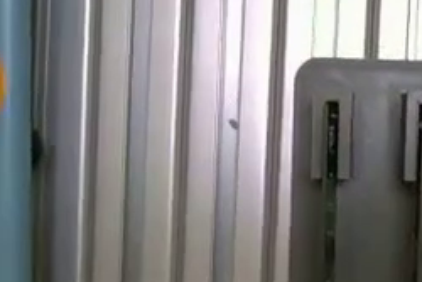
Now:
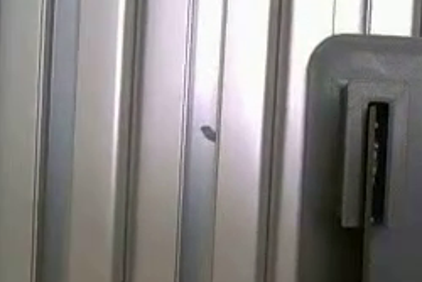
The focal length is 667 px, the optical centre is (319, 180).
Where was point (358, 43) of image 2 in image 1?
[327, 63]
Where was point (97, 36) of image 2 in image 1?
[161, 63]
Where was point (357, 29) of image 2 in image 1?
[328, 54]
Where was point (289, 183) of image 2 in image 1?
[285, 155]
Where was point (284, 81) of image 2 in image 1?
[281, 90]
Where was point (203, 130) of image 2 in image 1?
[229, 122]
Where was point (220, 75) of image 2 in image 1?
[240, 86]
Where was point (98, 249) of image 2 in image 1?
[163, 199]
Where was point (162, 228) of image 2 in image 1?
[204, 186]
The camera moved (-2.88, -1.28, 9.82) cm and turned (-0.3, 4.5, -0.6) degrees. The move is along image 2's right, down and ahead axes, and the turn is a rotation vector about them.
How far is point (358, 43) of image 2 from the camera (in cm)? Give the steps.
In image 1: (327, 63)
Lens distortion: small
With the camera's turn undone = (327, 63) rotated by (0.3, -4.5, 0.6) degrees = (276, 59)
Parallax in x = 276 − 358 = -82 px
Pixels from centre = 276 − 319 = -43 px
Depth = (focal length × move right − pixels from centre × move ahead) / parallax = (667 × (-2.88) − (-43) × 9.82) / (-82) = (-1920.96 − (-422.26)) / (-82) = -1498.7 / (-82) = 18.3 cm
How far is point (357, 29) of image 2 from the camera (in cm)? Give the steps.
In image 1: (328, 54)
Lens distortion: small
With the camera's turn undone = (328, 54) rotated by (0.3, -4.5, 0.6) degrees = (277, 50)
Parallax in x = 277 − 357 = -80 px
Pixels from centre = 277 − 319 = -42 px
Depth = (focal length × move right − pixels from centre × move ahead) / parallax = (667 × (-2.88) − (-42) × 9.82) / (-80) = (-1920.96 − (-412.44)) / (-80) = -1508.52 / (-80) = 18.9 cm
